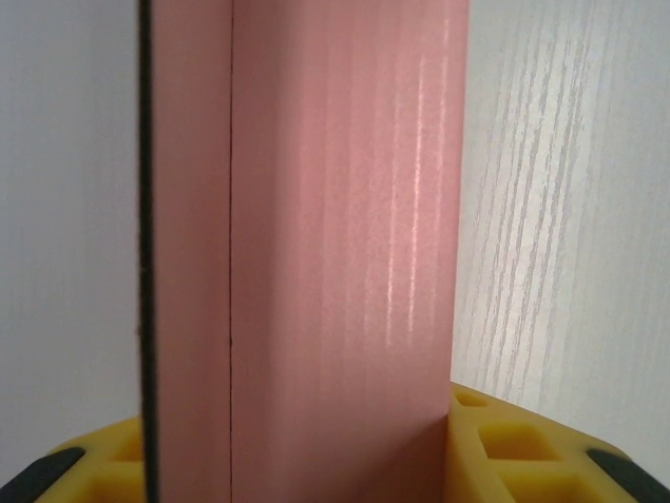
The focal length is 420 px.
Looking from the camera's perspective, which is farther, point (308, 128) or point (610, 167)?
point (610, 167)

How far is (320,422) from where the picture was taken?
6.6 cm

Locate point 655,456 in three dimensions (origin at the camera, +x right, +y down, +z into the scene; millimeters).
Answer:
(139, 88, 179)

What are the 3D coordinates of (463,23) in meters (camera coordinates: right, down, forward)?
(0.020, -0.036, 0.064)

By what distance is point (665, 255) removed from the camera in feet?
0.555

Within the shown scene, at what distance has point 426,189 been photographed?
6.6cm

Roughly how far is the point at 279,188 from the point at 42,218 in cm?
16.4

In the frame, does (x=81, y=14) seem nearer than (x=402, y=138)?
No

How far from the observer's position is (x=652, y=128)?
164 mm

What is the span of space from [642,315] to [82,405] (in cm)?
24.5

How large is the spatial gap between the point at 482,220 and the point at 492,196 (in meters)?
0.010

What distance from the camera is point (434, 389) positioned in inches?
2.72

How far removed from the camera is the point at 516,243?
0.555 feet

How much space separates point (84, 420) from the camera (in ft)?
0.601

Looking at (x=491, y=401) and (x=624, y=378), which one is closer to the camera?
(x=491, y=401)

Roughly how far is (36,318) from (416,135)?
0.191 metres

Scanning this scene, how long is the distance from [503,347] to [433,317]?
0.123 m

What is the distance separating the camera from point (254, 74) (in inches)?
2.38

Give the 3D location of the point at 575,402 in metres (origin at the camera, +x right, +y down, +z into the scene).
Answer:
(0.103, 0.065, 0.177)

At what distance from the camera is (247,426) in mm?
65

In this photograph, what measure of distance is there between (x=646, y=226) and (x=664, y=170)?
0.076 ft
